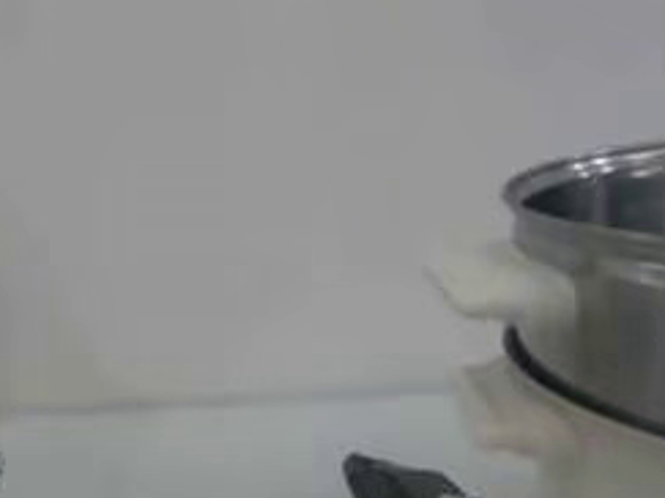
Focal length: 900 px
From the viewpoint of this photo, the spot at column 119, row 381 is 30.9 in away.
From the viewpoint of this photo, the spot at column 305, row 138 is 29.9 in away.
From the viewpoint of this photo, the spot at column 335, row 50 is 29.5 in away.
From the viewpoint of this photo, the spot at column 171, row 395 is 31.0 in away.
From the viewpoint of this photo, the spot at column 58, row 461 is 27.1 in away.
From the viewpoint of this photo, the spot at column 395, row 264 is 30.6 in away.
